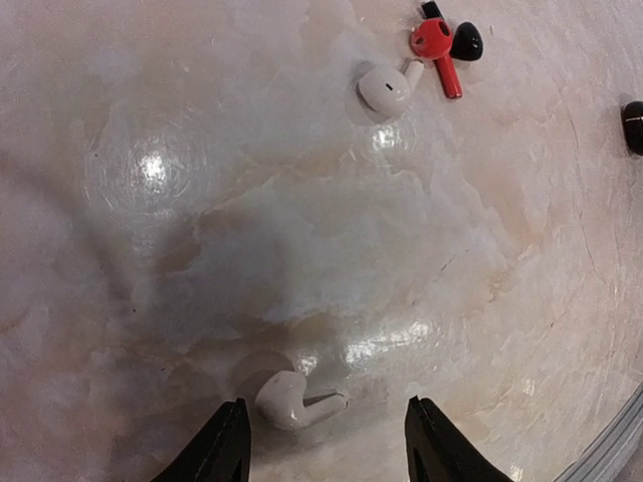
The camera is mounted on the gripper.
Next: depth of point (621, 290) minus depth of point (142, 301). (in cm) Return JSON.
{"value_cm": 10.9}
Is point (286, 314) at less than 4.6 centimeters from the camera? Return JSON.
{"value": false}
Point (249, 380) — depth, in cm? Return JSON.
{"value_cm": 10.3}
